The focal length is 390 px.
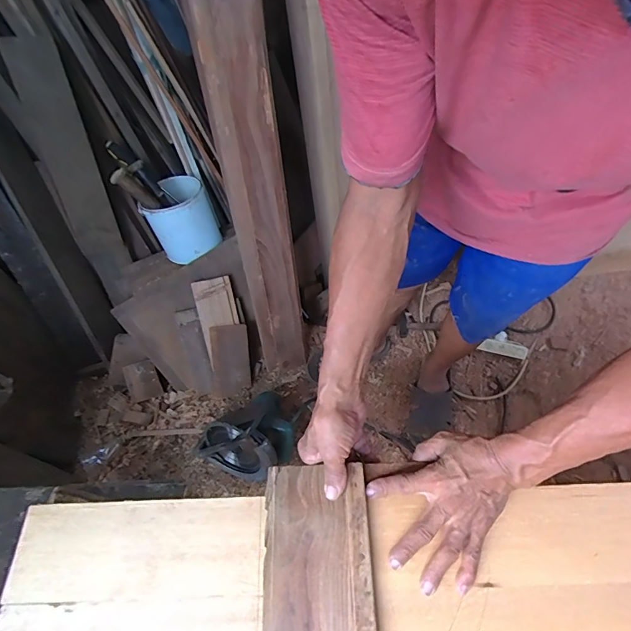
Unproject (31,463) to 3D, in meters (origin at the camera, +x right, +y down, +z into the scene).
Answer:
(-0.728, 0.378, 0.995)

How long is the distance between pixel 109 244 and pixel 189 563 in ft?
3.305

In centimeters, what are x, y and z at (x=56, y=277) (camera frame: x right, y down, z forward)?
(-81.8, -12.1, 122.7)

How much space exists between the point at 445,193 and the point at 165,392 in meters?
1.034

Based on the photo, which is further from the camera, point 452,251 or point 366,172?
point 452,251

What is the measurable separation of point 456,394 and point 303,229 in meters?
0.690

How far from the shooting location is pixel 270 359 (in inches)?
46.26

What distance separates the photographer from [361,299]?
17.16 inches

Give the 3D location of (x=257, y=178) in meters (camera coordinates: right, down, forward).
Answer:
(-0.126, -0.296, 0.841)

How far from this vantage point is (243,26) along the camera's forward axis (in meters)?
0.670

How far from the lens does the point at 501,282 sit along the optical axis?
64.8 centimetres

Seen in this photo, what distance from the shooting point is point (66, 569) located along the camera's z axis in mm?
438

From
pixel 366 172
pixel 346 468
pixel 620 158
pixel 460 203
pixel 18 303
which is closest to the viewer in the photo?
pixel 620 158

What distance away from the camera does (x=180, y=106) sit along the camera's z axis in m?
1.009

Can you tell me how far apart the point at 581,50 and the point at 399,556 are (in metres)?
0.466

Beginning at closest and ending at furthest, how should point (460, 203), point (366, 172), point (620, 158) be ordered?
point (620, 158)
point (366, 172)
point (460, 203)

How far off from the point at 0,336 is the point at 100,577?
2.908 ft

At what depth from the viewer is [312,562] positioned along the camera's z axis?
43.2cm

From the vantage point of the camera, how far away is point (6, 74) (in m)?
0.704

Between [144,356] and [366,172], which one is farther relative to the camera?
[144,356]

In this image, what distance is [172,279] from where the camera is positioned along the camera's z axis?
43.98 inches

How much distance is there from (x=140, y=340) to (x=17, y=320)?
0.322 m

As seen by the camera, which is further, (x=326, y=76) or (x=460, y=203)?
(x=326, y=76)
